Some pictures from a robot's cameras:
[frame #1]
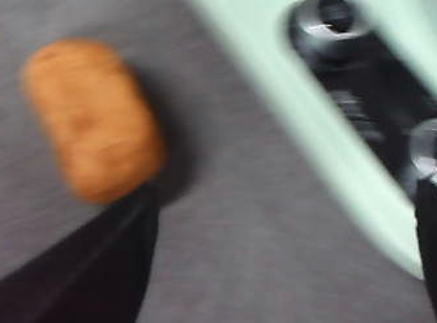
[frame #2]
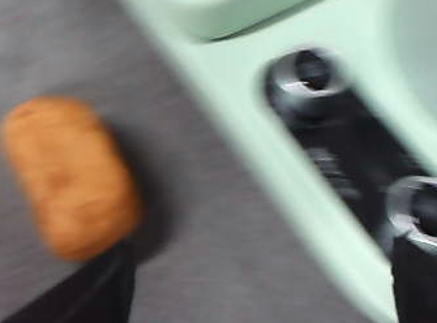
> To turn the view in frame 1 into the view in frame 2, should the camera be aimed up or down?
up
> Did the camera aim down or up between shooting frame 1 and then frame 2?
up
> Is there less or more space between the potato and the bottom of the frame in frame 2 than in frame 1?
less
